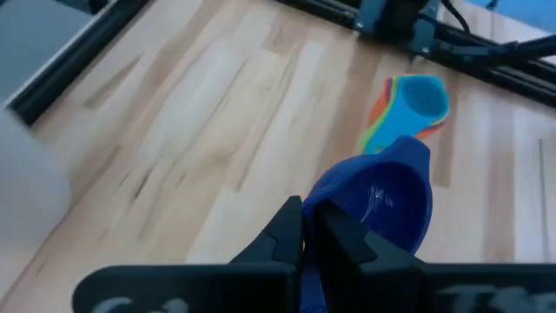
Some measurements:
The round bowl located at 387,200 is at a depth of 0.12 m.
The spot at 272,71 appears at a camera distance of 0.41 m.
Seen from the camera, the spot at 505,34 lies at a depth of 0.50 m.
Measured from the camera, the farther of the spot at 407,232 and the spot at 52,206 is the spot at 52,206.
